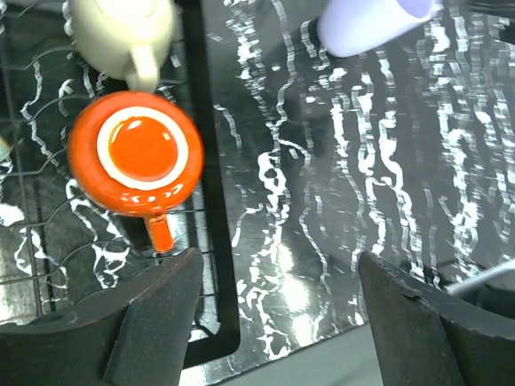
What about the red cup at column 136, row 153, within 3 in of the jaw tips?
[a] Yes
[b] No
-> b
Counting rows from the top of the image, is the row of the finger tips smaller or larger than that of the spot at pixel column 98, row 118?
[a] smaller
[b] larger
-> b
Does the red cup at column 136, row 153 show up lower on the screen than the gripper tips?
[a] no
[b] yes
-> a
